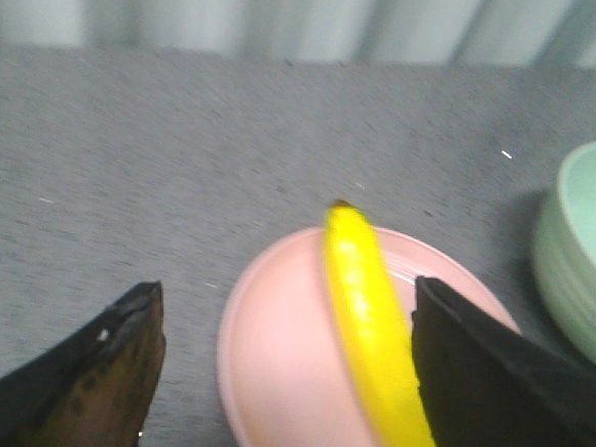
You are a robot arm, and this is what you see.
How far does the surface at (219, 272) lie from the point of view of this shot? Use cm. approx. 34.9 centimetres
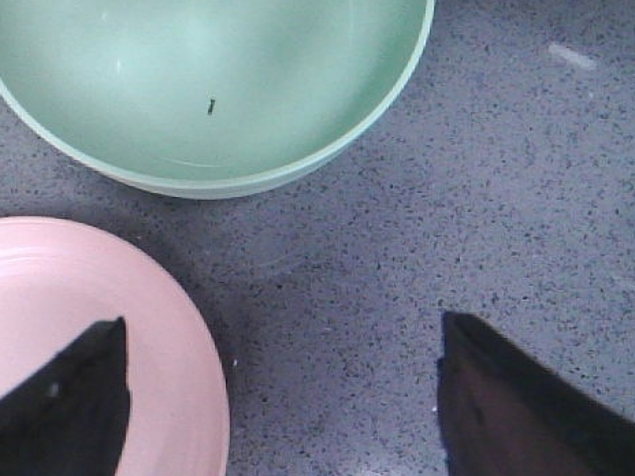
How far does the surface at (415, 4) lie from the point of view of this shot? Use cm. approx. 29.7 centimetres
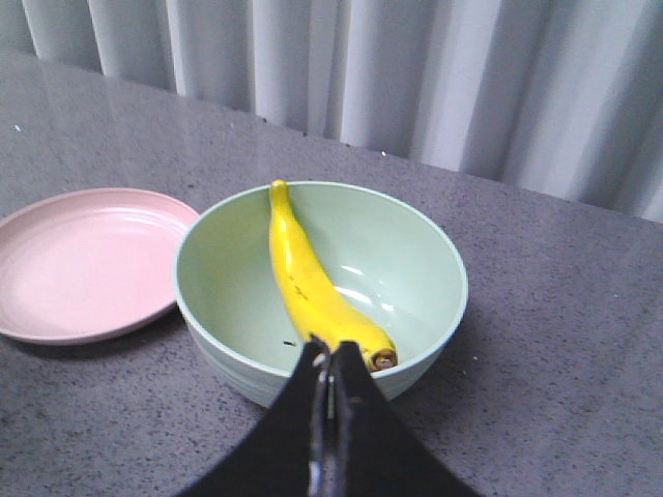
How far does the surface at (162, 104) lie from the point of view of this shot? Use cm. approx. 75.3 centimetres
